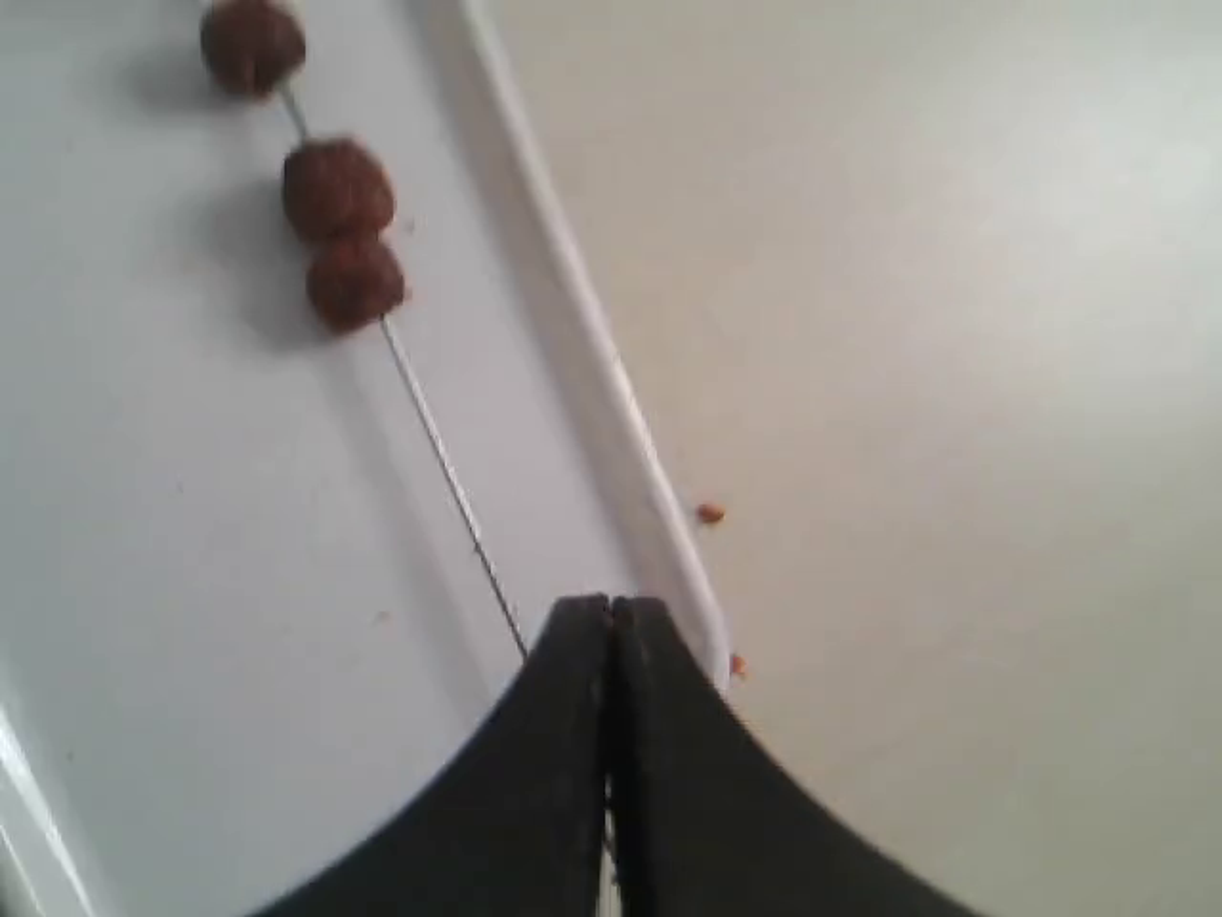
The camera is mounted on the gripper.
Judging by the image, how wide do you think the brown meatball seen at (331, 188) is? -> About 0.028 m across.
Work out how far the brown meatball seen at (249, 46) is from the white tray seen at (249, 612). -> Around 0.153 m.
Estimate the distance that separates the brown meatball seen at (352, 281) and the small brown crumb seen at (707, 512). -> Close to 0.132 m.
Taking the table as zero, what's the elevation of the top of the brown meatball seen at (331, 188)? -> It reaches 0.022 m.
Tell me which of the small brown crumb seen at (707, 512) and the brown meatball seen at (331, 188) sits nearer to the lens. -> The brown meatball sits closer.
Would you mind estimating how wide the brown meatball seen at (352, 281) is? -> About 0.026 m, judging by the image.
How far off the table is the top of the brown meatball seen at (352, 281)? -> Its top is 0.018 m up.
